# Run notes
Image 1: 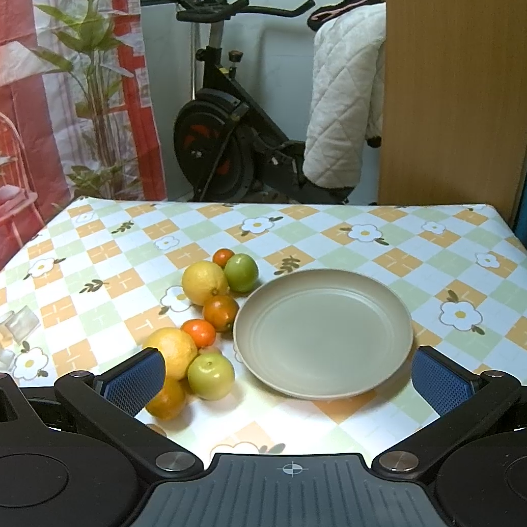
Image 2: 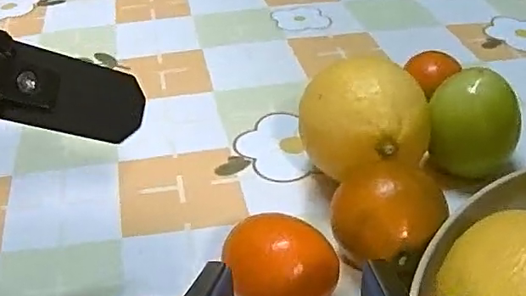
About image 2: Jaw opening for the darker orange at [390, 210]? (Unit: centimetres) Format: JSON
{"value_cm": 4.2}
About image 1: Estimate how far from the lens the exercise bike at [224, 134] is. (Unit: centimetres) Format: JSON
{"value_cm": 138.3}
